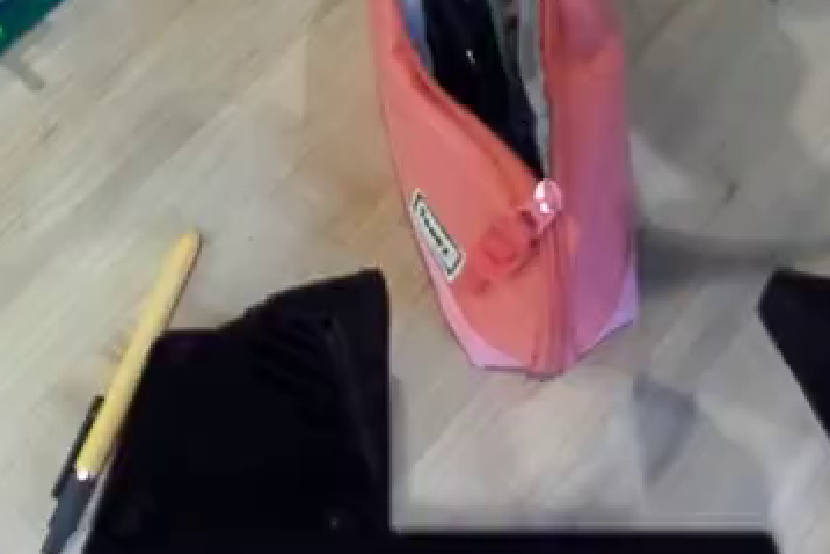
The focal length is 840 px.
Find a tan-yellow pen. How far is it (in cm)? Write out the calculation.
Pixel: (75, 480)
Edges: (46, 552), (190, 232)
Size in the image = sqrt((190 - 46)**2 + (552 - 232)**2) = 351 px
True size ~ 14.3 cm
Depth = focal length * true size / size in the image = 840 * 14.3 / 351 = 34.2 cm
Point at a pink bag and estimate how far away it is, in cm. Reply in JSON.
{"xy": [522, 235], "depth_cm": 28.9}
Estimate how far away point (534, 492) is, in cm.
34.3
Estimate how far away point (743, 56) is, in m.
0.417
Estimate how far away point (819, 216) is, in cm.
38.4
